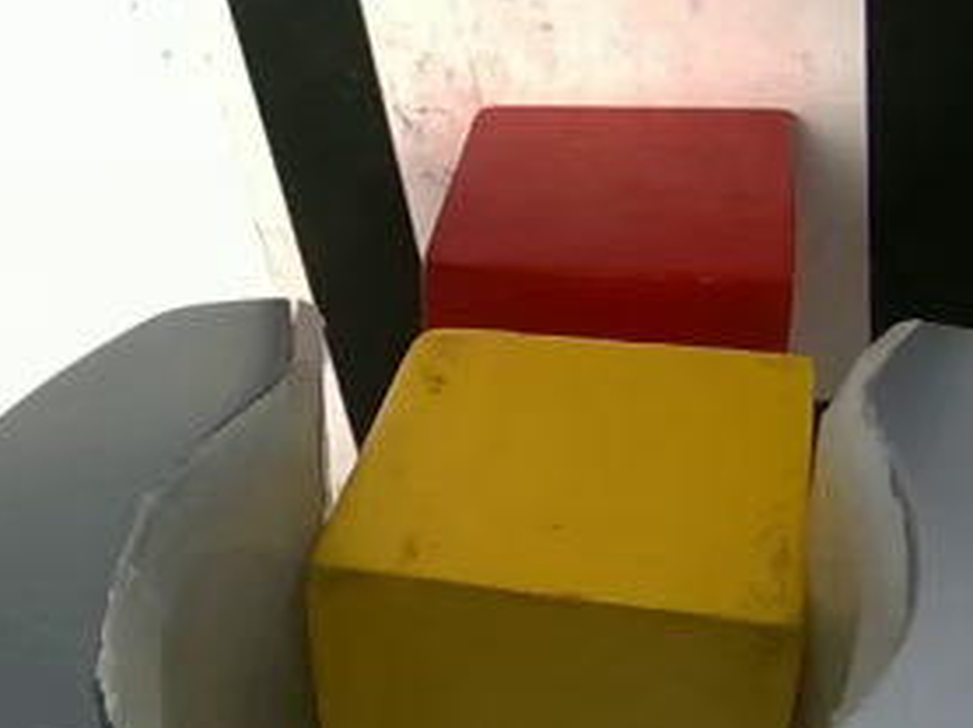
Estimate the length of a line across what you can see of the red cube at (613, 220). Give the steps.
Physical size ≈ 4.1 cm
Endpoints: (442, 210), (799, 232)
Apparent size = sqrt((799 - 442)^2 + (232 - 210)^2) = 358 px
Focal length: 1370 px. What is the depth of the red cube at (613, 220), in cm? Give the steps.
Depth = focal length * physical size / apparent size = 1370 * 4.1 / 358 = 15.7 cm
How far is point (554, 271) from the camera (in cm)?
15.4
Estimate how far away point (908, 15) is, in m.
0.163
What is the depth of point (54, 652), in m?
0.080
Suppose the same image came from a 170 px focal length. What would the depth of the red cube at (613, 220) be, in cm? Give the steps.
Depth = focal length * physical size / apparent size = 170 * 4.1 / 358 = 1.9 cm
